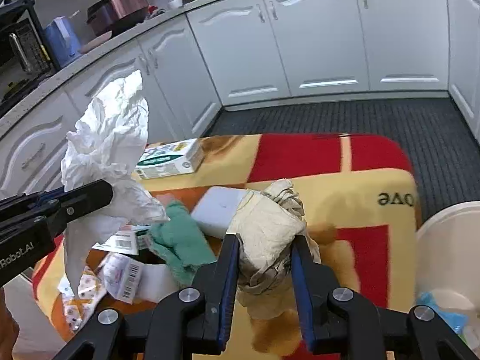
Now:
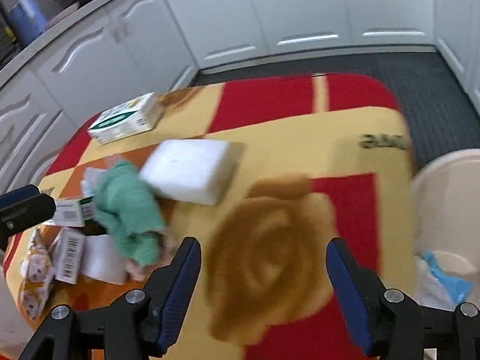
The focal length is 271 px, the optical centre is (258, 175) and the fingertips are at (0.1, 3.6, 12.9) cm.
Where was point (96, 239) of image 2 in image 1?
[153, 267]
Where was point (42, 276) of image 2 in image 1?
[91, 294]
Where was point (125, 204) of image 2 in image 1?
[180, 240]
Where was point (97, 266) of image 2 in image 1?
[155, 290]
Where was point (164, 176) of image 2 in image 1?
[215, 219]
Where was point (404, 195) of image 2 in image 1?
[411, 244]
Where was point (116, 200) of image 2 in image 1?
[172, 236]
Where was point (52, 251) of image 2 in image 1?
[97, 272]
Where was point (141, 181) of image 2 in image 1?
[194, 221]
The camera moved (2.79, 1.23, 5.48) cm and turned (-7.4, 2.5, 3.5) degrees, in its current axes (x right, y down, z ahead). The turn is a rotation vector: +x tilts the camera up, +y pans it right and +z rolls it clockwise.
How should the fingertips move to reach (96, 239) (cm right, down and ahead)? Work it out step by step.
Match in image 1: (153, 267)
Lens distortion: too large to triangulate
Depth by eye ≈ 19.9 cm
Right of the camera ≈ -14.0 cm
Down from the camera ≈ 5.5 cm
From the fingertips = (right, down, depth) - fingertips = (-14.0, 5.5, 19.9) - (0.1, 3.6, 12.9) = (-14.1, 1.9, 7.0) cm
Between the fingers? no
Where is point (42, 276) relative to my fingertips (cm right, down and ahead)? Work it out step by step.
Match in image 1: (91, 294)
Lens distortion: too large to triangulate
Depth by eye ≈ 19.6 cm
Right of the camera ≈ -22.0 cm
Down from the camera ≈ 10.3 cm
From the fingertips = (right, down, depth) - fingertips = (-22.0, 10.3, 19.6) - (0.1, 3.6, 12.9) = (-22.1, 6.7, 6.7) cm
Between the fingers? no
